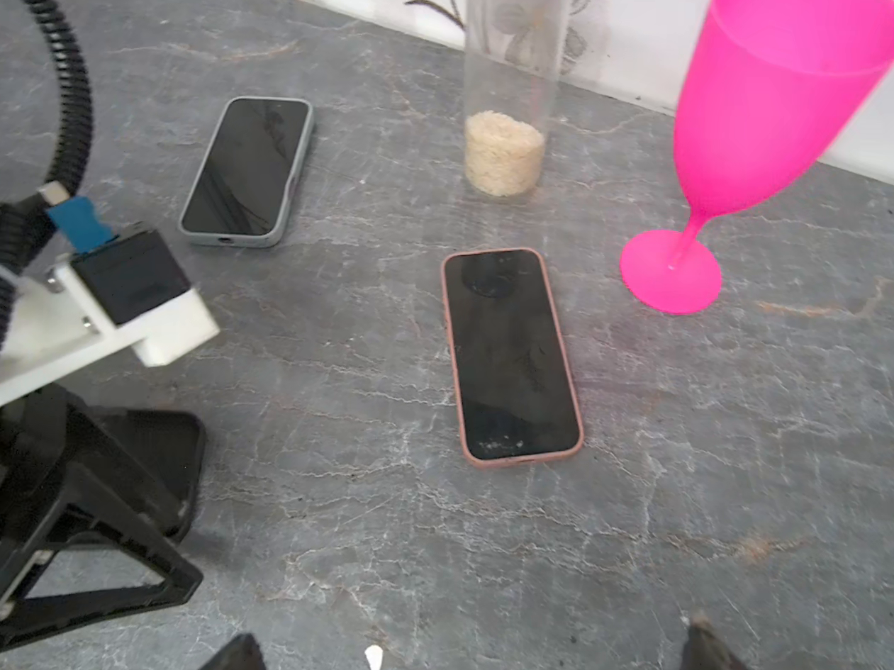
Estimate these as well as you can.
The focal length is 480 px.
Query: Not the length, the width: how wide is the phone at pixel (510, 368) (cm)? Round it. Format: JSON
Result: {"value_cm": 7}
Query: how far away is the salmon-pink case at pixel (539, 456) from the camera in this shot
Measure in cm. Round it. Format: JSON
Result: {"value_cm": 28}
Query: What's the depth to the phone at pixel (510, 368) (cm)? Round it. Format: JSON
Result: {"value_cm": 31}
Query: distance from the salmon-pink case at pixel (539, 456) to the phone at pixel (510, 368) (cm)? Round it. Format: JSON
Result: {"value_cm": 6}
